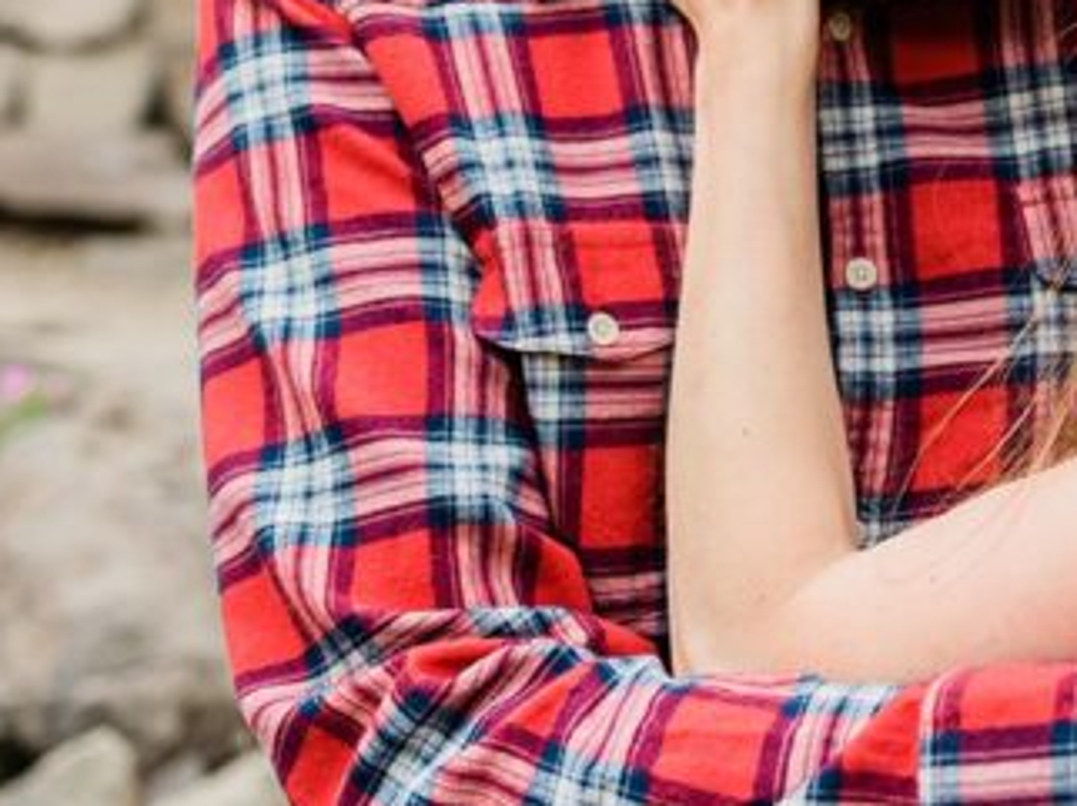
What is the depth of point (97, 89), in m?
7.41
